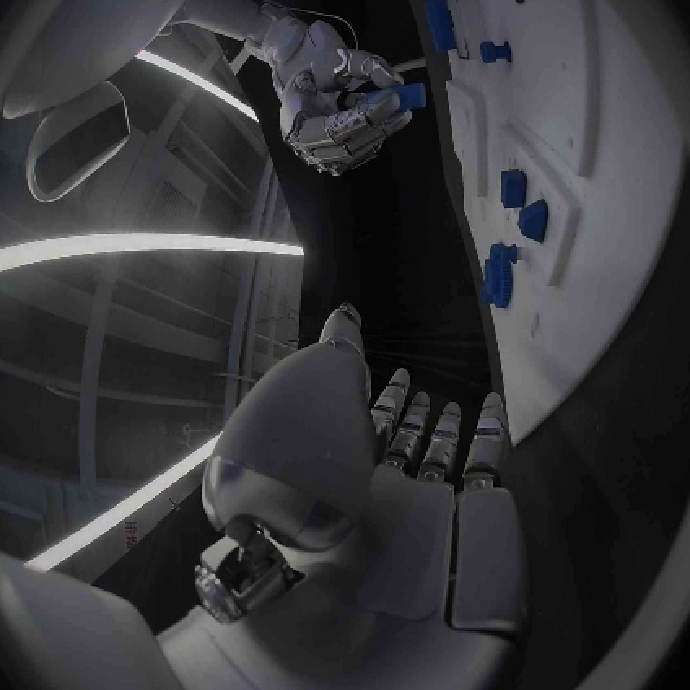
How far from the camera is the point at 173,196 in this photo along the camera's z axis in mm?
1894

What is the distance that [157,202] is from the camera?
1.725m

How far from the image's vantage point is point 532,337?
0.462 feet

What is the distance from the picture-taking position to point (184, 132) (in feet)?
6.011

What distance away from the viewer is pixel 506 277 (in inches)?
7.12

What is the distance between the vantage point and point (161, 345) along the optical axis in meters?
1.638

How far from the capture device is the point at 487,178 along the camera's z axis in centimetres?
19.8

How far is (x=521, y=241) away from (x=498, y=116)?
0.093 meters

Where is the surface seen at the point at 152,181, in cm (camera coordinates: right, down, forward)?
(-216.2, -144.4, 161.7)

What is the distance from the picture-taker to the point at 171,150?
69.02 inches

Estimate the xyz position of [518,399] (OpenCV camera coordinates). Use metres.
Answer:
(0.168, 0.044, 0.175)

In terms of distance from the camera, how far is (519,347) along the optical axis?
171 mm

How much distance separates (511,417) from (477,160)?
0.229 meters

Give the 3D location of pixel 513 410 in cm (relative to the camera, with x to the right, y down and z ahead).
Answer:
(17.3, 5.6, 18.7)
